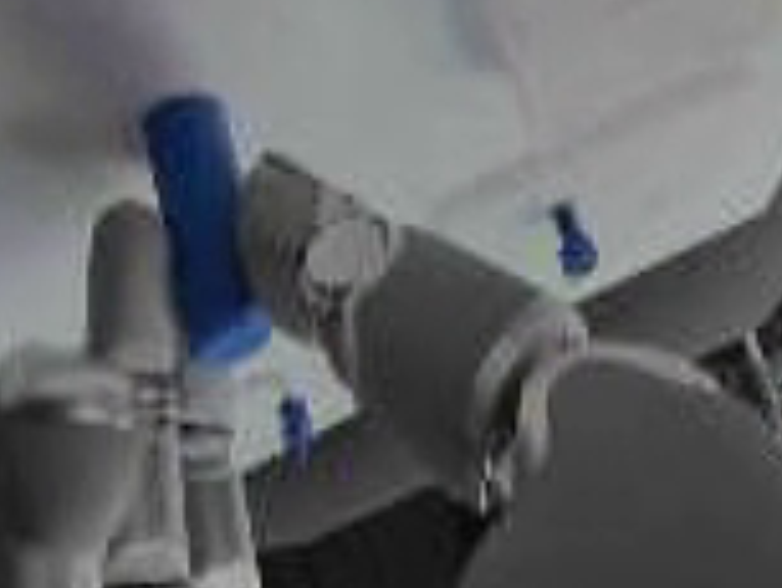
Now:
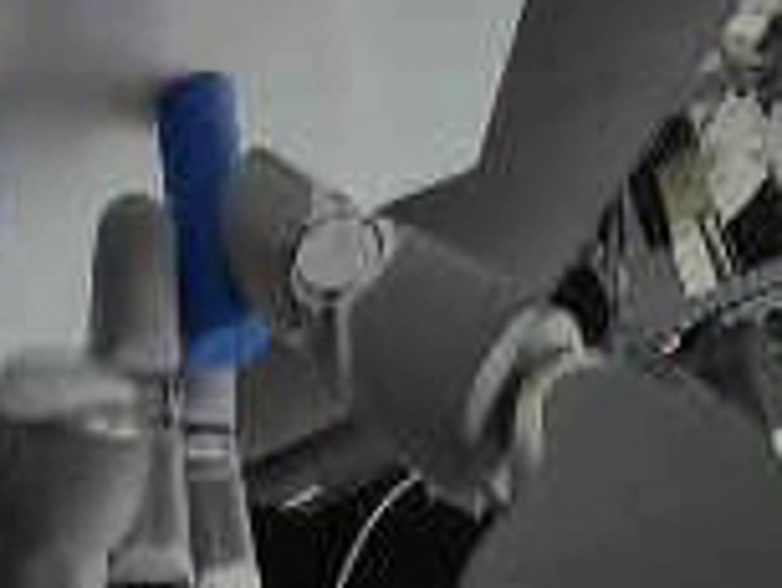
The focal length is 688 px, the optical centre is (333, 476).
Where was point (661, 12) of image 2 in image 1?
out of view
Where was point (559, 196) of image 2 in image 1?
out of view
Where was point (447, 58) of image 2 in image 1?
[763, 160]
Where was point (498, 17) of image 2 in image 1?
out of view
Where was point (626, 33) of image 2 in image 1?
out of view
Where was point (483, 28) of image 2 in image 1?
out of view
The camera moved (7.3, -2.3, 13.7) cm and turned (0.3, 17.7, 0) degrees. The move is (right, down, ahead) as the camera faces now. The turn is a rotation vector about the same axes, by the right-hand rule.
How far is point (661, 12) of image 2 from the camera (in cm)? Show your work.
Match in image 1: out of view, so can't triangulate
Depth by eye ~ 18.4 cm
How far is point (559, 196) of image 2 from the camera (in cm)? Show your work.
Match in image 1: out of view, so can't triangulate
Depth by eye ~ 30.9 cm
